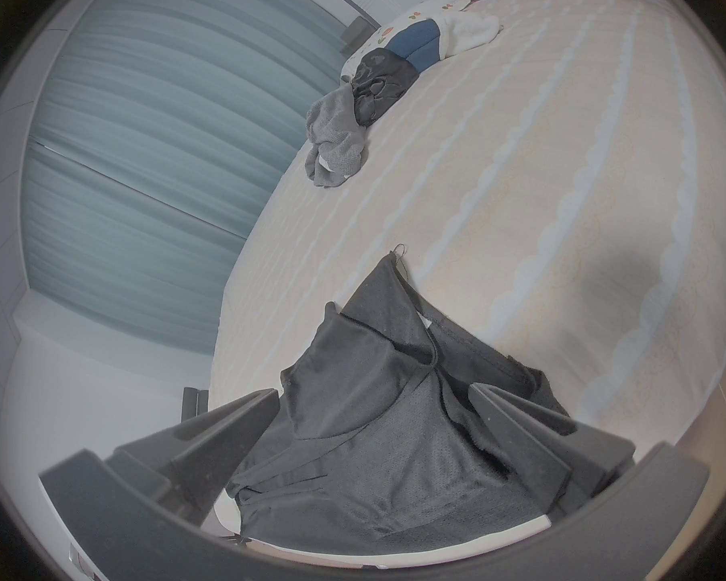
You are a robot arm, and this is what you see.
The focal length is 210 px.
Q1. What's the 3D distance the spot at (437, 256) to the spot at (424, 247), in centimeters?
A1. 1.9 centimeters

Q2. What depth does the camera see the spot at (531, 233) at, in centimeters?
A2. 11.6 centimeters

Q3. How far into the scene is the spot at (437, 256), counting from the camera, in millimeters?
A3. 171 millimeters

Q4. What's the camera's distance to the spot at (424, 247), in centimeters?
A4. 18.5 centimeters

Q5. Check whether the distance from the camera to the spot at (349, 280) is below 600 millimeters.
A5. yes

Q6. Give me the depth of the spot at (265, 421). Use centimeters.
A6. 8.0 centimeters

